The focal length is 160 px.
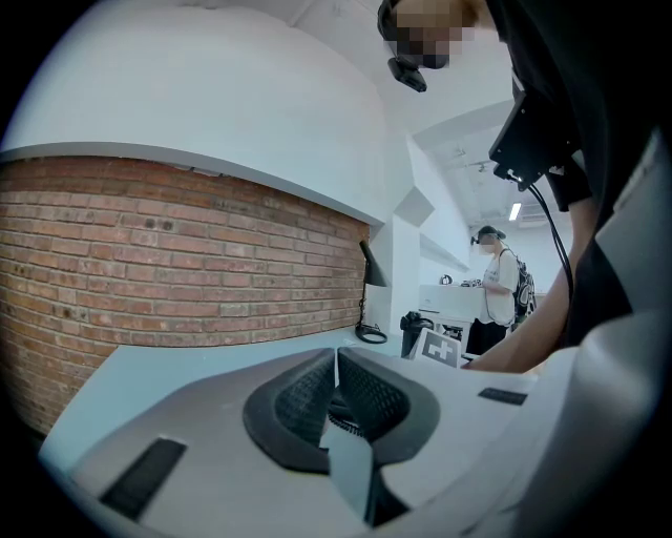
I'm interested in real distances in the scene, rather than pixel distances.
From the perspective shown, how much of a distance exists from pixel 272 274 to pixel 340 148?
2.448 feet

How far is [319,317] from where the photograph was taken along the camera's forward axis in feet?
2.656

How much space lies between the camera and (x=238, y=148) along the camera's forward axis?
0.432 meters

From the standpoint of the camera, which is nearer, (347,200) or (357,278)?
(347,200)

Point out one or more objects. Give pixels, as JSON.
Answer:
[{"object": "person", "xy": [502, 289]}]

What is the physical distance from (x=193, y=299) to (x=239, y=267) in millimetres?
214

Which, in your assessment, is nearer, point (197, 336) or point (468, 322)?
point (197, 336)

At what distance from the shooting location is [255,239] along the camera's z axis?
612 millimetres

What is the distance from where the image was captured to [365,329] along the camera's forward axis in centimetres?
83.7

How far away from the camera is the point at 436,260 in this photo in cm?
226.7

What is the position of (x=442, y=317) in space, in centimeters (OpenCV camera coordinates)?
(93.2, 45.4, 120.5)

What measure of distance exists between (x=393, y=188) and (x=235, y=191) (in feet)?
2.970

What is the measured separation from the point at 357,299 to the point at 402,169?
0.906m

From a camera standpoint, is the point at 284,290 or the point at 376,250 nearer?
the point at 284,290

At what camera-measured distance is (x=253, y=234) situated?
607mm

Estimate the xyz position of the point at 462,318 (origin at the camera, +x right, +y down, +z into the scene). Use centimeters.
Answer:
(106.1, 44.4, 109.2)

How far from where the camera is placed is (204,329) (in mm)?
469

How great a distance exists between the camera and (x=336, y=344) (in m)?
0.672
